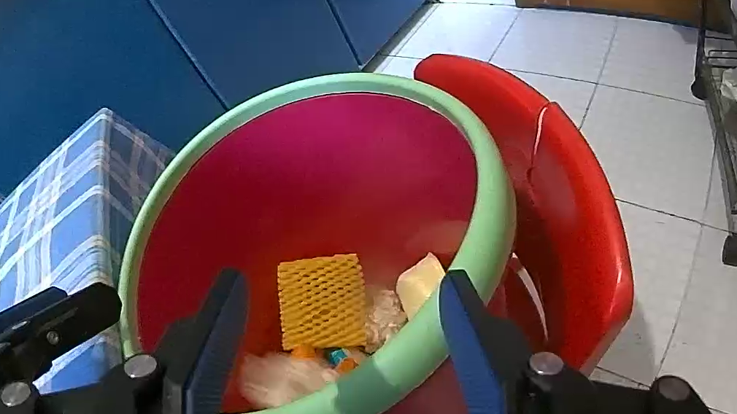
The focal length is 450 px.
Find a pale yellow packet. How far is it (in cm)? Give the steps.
Location: (420, 274)
Opposite edges: (400, 304), (437, 258)
Span in the image = √((437 - 400)² + (304 - 258)²) = 59 px
Actual span ≈ 5.6 cm
Depth = focal length × actual span / span in the image = 450 × 5.6 / 59 = 42.7 cm
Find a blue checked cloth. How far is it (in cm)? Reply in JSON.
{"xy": [57, 207], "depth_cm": 33.5}
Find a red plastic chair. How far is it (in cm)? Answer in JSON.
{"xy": [568, 192], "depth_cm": 23.9}
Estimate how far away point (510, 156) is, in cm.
30.0
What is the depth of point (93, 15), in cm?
68.3
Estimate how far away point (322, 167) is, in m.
0.351
